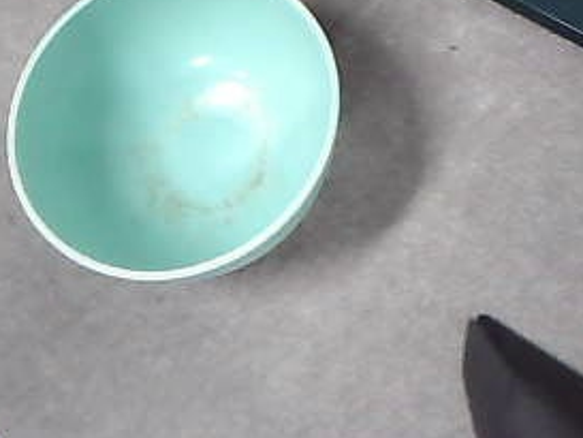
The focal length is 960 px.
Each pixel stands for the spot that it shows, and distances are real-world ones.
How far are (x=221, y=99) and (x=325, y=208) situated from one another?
2.44 inches

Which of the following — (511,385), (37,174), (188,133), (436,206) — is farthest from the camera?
(188,133)

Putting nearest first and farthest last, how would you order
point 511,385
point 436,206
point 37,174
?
point 511,385
point 37,174
point 436,206

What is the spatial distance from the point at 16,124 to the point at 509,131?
17.9 centimetres

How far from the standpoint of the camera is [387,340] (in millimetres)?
349

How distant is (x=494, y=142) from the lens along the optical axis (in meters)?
0.361

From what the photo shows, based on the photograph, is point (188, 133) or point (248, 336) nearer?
point (248, 336)

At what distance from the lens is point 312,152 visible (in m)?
0.345

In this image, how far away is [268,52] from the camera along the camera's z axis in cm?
36.6

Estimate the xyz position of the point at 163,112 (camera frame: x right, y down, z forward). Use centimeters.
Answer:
(-5.1, -4.3, 38.2)

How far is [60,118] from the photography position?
13.87 inches

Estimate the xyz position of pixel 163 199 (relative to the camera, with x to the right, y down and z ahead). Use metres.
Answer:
(-0.051, -0.007, 0.382)

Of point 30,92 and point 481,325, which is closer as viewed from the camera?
point 481,325

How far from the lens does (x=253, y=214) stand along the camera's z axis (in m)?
0.367

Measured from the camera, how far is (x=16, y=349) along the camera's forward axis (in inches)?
14.77

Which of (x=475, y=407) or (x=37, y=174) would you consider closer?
(x=475, y=407)

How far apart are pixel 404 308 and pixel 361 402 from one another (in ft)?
0.117

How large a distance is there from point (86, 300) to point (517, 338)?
0.920 feet

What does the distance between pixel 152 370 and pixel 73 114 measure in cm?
10.0

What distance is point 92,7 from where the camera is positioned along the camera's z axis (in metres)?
0.348

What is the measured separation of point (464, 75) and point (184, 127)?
0.362 ft

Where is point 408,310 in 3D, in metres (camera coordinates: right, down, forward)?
(0.041, 0.032, 0.350)

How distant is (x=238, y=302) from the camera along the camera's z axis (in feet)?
1.194
